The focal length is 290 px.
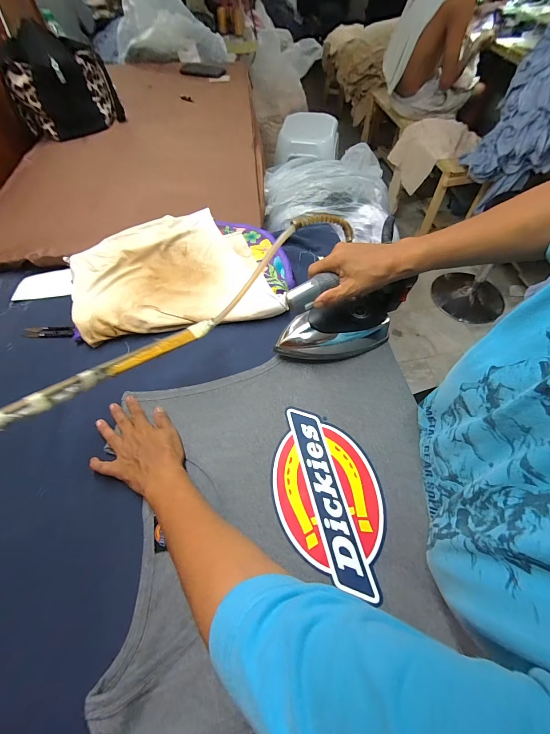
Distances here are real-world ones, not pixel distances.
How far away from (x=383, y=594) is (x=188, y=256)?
23.71 inches

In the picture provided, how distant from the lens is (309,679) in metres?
0.143

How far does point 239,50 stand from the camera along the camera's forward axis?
1.661 m

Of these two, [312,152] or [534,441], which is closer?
[534,441]

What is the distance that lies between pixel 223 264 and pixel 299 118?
4.457ft

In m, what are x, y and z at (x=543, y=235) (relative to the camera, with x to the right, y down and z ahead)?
(0.272, -0.133, 0.294)

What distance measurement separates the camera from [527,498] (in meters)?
0.193

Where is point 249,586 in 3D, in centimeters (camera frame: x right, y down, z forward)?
(-1.9, 15.7, 20.7)

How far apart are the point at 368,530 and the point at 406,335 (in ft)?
4.329

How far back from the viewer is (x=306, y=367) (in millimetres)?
468

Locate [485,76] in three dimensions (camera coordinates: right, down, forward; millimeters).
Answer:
(1155, -1590, 1589)

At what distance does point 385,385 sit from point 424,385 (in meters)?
1.041

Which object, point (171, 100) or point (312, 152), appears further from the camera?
point (312, 152)

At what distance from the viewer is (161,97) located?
100.7 cm

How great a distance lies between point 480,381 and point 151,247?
22.71 inches

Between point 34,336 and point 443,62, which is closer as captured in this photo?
point 34,336

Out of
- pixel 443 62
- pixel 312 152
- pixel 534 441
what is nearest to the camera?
pixel 534 441

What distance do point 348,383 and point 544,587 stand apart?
1.019 ft

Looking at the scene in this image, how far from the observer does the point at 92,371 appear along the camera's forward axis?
0.327 metres

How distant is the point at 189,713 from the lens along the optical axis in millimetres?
276

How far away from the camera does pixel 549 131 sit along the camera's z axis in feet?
3.773

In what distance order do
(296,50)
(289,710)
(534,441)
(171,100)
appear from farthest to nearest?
(296,50), (171,100), (534,441), (289,710)

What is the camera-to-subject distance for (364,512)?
1.185 feet
